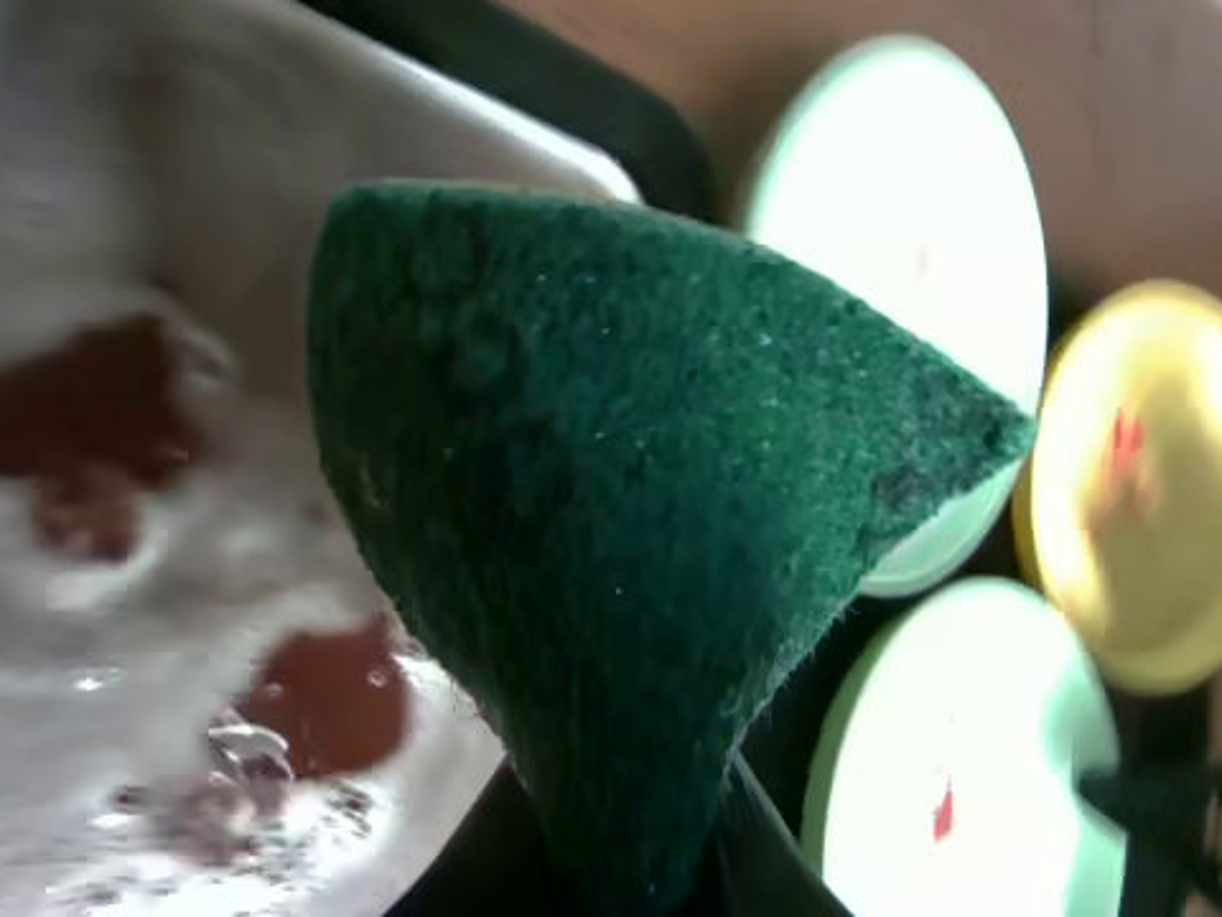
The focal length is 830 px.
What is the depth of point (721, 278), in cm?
7.2
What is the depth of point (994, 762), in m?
0.33
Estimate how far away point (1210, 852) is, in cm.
31.6
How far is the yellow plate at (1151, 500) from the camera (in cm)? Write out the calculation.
True span ≈ 19.1 cm
Edge pixels: (1106, 674), (1211, 296)
Apparent span = √((1211 − 1106)² + (674 − 296)²) = 392 px
Distance from the camera = focal length × true span / apparent span = 830 × 19.1 / 392 = 40.4 cm
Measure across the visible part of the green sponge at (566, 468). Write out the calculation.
True span ≈ 6.0 cm
Edge pixels: (313, 272), (806, 654)
Apparent span = √((806 − 313)² + (654 − 272)²) = 624 px
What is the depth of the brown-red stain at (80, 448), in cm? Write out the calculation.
True span ≈ 4.6 cm
Edge pixels: (42, 355), (125, 555)
Apparent span = √((125 − 42)² + (555 − 355)²) = 217 px
Distance from the camera = focal length × true span / apparent span = 830 × 4.6 / 217 = 17.6 cm
